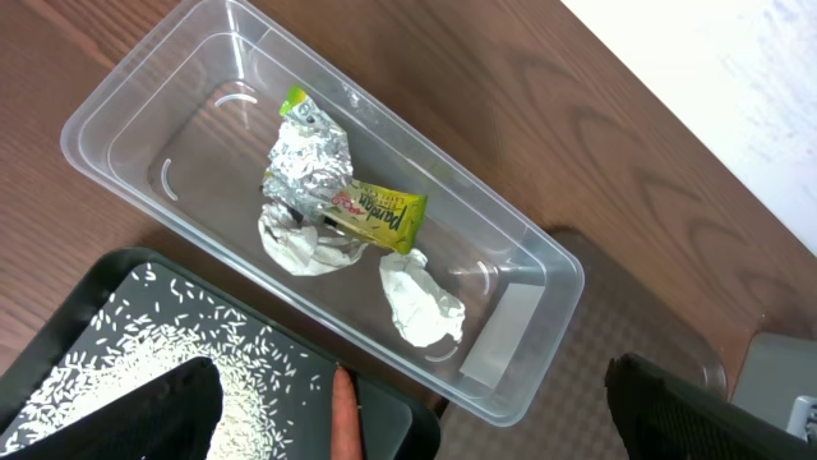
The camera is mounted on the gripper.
I want to know how far the yellow-green wrapper @ (381, 212) is from the camera. I need it in cm. Answer: 32.2
gripper aperture needed for the yellow-green wrapper @ (381, 212)? I need it in cm. Answer: 6.8
